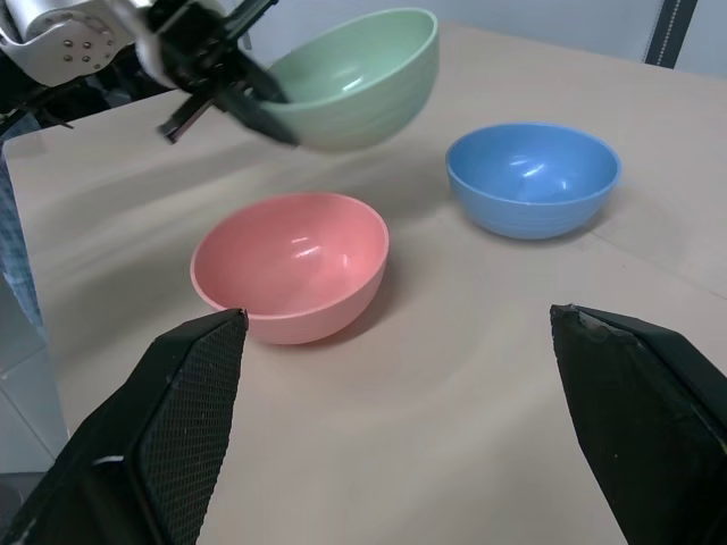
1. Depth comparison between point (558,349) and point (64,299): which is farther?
It would be point (64,299).
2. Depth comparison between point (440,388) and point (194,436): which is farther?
It would be point (440,388).
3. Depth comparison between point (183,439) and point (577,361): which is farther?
It would be point (577,361).
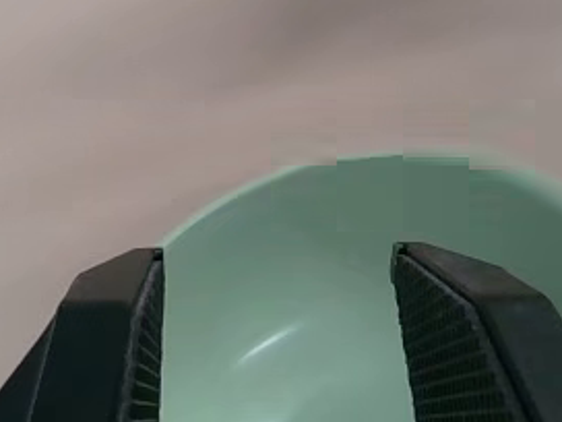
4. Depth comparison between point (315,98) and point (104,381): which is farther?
It would be point (315,98).
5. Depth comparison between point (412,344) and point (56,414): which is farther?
It would be point (412,344).
